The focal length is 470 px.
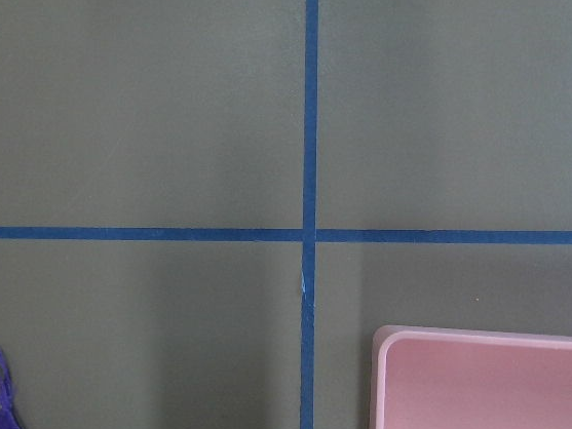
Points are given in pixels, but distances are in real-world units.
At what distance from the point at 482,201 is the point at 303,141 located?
146 millimetres

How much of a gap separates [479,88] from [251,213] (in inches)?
8.03

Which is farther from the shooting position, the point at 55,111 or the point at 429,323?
the point at 55,111

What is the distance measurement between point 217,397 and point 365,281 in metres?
0.14

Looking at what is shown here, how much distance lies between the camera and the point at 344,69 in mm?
382

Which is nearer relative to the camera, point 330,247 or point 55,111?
point 330,247

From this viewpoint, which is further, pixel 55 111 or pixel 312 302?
pixel 55 111

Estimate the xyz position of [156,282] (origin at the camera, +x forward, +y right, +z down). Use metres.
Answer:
(0.375, -0.103, 0.054)

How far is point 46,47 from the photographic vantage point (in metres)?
0.40

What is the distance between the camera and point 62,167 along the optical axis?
389 mm

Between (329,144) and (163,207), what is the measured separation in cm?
14.2

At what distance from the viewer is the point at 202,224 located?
378mm

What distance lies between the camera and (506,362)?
0.35 meters

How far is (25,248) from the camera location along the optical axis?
385 mm

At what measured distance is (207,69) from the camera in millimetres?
389

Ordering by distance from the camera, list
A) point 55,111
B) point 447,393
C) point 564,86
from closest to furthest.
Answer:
point 447,393, point 564,86, point 55,111

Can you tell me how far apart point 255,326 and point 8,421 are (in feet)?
0.68

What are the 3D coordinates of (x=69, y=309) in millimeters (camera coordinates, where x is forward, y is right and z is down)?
(378, -173, 76)

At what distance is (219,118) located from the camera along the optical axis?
38.5 centimetres

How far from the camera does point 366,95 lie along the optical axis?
0.38 meters

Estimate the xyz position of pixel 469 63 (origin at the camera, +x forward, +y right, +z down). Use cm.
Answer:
(37.6, 14.5, -11.9)

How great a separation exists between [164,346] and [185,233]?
90 mm

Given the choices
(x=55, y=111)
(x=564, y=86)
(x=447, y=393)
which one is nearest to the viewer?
(x=447, y=393)
